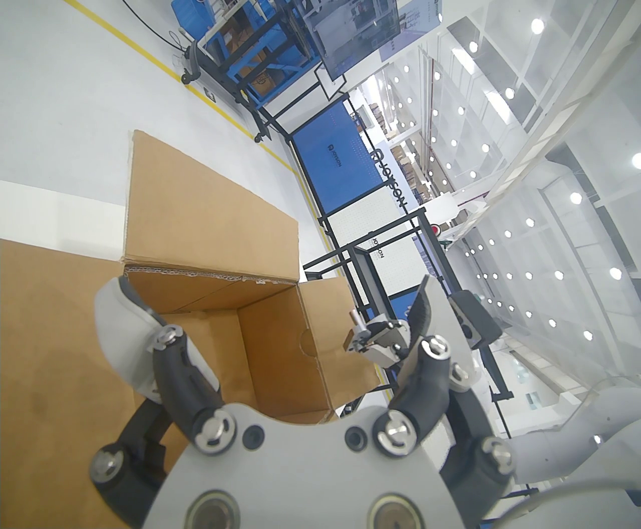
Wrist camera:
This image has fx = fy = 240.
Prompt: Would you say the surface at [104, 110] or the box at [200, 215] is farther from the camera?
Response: The surface at [104, 110], it's more distant.

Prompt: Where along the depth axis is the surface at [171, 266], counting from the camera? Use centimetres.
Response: Around 22.0 cm.

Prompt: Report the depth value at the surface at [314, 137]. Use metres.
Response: Maybe 3.552 m.

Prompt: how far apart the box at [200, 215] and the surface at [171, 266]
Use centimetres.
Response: My estimate is 6.4 cm.

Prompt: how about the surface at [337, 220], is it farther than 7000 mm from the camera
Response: No.

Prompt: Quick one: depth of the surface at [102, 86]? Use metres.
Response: Around 1.151 m.

